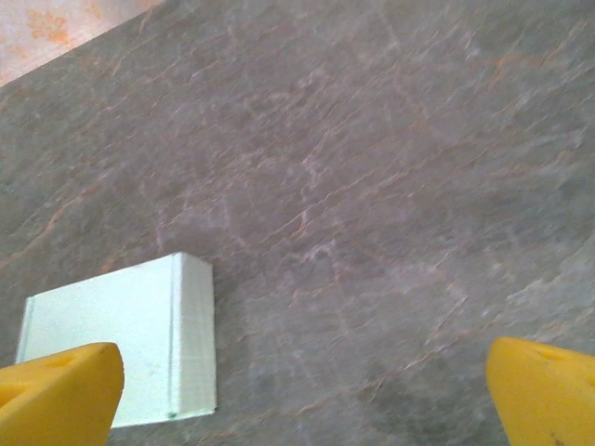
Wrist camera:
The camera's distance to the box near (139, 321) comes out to 24.0 cm.
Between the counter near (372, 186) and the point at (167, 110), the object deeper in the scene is the point at (167, 110).
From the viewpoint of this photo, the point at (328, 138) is 28.3 cm away.
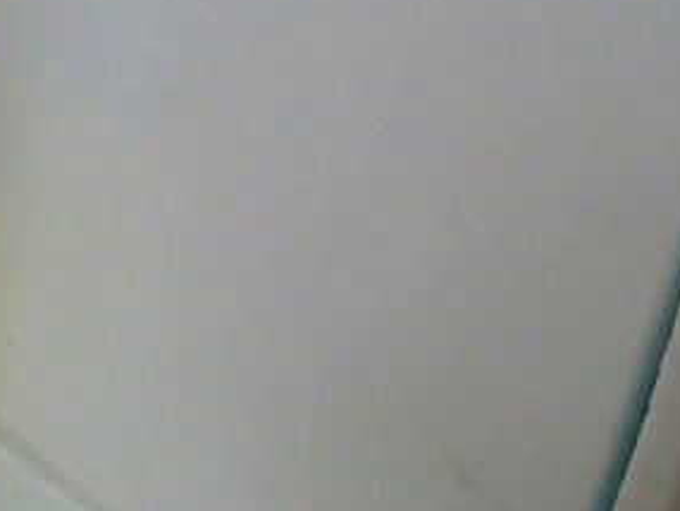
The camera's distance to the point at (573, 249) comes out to 10.1 cm.
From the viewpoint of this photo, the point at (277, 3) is 13.1 cm away.
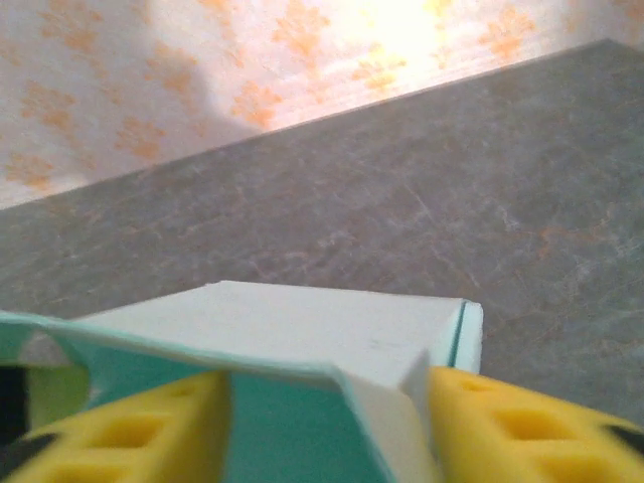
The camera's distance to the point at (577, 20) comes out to 42.3 cm.
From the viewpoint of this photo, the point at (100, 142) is 45.3 cm away.
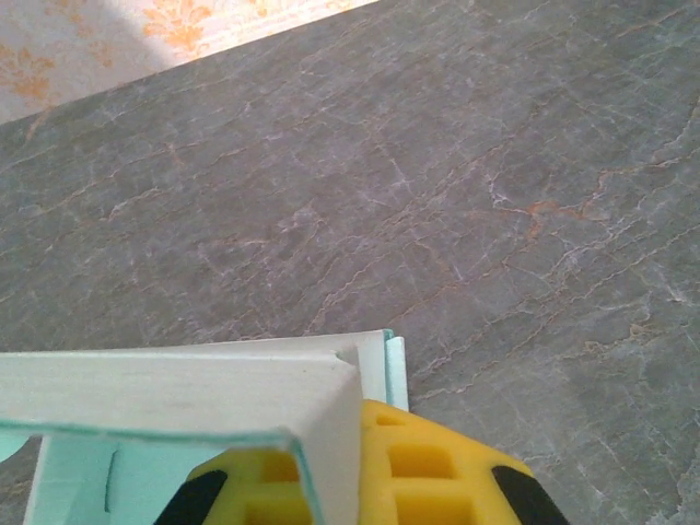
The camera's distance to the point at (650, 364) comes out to 19.7 cm.
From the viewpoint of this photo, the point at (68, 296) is 27.6 cm away.
